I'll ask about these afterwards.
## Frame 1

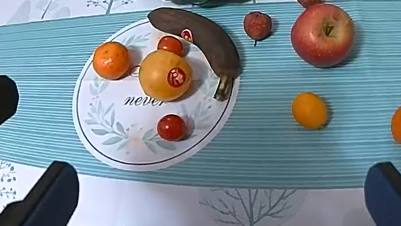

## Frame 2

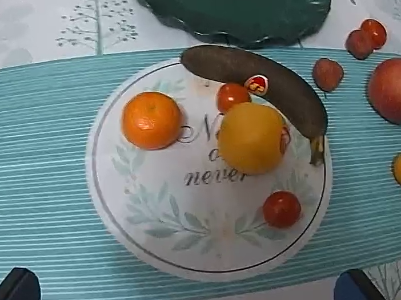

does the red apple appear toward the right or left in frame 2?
right

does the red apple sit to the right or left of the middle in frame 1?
right

